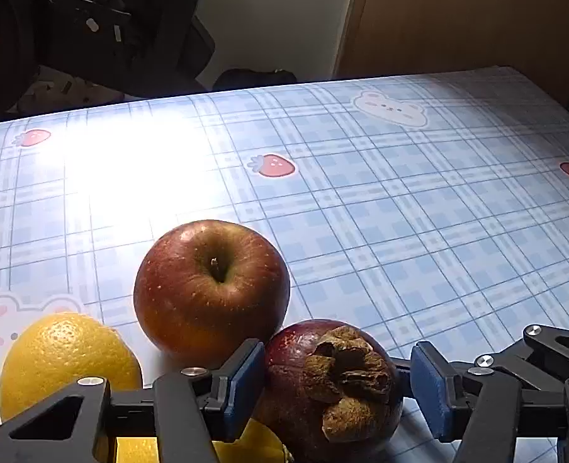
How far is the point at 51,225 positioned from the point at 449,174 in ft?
0.90

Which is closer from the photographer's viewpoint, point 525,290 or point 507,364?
point 507,364

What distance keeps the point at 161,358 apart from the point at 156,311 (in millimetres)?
45

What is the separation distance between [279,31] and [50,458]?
1.23 m

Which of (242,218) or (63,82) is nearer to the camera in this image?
(242,218)

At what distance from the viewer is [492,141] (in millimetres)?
376

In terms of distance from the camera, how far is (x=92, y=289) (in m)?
0.23

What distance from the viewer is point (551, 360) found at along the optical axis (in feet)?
0.54

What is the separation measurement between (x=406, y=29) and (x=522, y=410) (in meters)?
0.50

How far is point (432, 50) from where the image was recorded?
1.679ft

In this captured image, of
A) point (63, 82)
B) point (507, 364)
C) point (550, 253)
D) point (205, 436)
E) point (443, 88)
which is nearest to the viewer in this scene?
point (205, 436)

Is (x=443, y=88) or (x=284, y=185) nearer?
(x=284, y=185)

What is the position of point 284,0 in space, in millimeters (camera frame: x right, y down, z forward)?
(-12, -582, 1093)

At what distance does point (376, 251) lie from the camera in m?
0.27

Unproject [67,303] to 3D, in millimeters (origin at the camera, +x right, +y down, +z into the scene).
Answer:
(-112, 36, 222)

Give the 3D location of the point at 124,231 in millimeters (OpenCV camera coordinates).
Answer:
(-92, 0, 260)

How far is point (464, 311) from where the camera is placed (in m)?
0.25

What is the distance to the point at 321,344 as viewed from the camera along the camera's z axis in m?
0.16

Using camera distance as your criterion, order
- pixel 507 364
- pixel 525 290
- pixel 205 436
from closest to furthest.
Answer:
pixel 205 436, pixel 507 364, pixel 525 290

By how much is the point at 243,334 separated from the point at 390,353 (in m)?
0.09

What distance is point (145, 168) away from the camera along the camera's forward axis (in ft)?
0.98

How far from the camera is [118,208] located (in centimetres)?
27.3

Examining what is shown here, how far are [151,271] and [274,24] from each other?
1.11 meters
